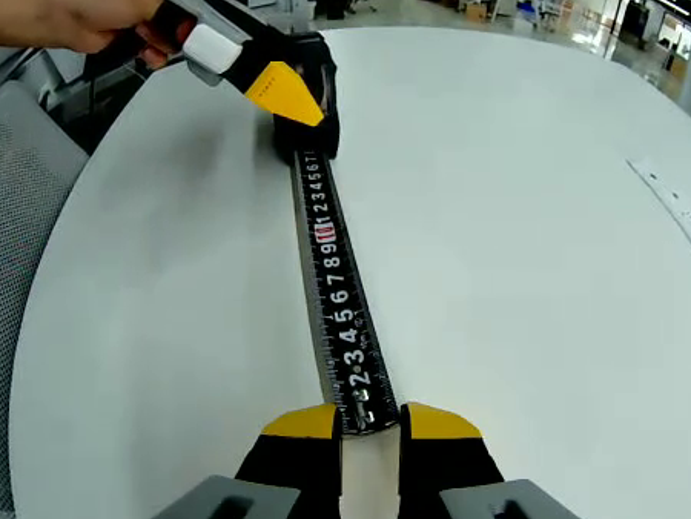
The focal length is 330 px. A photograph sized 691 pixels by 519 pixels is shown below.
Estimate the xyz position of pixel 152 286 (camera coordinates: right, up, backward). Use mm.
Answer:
(-118, -17, -174)

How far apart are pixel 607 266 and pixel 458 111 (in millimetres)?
198

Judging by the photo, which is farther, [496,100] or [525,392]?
[496,100]

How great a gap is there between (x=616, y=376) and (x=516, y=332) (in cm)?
7.0

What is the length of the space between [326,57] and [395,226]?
0.128 metres

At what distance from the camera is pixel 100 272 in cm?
18.2

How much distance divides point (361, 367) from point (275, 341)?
5.0cm

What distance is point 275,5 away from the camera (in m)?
0.934

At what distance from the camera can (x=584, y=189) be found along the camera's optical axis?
0.209m

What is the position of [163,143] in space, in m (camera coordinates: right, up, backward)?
(-0.185, 0.113, -0.275)

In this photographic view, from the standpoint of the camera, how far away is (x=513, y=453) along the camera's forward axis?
0.112 meters

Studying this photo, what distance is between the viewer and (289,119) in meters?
0.210

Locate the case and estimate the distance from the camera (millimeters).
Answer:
[324,135], 213 millimeters

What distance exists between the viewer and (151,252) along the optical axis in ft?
0.623

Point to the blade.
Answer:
(335, 284)

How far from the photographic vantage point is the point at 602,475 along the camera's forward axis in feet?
0.311

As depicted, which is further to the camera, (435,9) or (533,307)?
(435,9)

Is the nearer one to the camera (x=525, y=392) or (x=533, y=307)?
(x=525, y=392)

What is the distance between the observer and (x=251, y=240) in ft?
0.627
